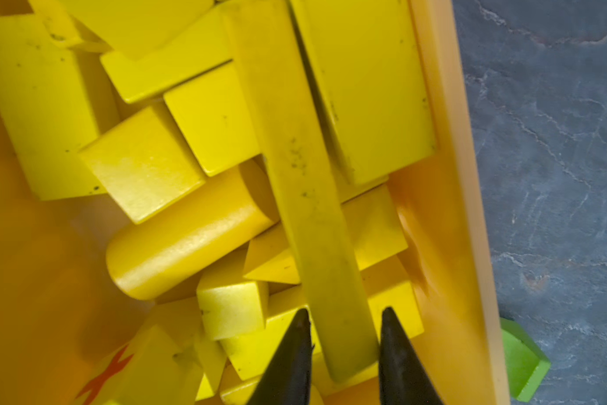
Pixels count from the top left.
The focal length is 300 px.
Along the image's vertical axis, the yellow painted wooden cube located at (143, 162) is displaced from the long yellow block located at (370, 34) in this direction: down.
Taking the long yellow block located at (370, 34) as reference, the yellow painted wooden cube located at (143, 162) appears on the left side in the photo.
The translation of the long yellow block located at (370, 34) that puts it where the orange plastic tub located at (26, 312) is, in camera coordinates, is 12 centimeters left, 8 centimeters down and 3 centimeters forward.
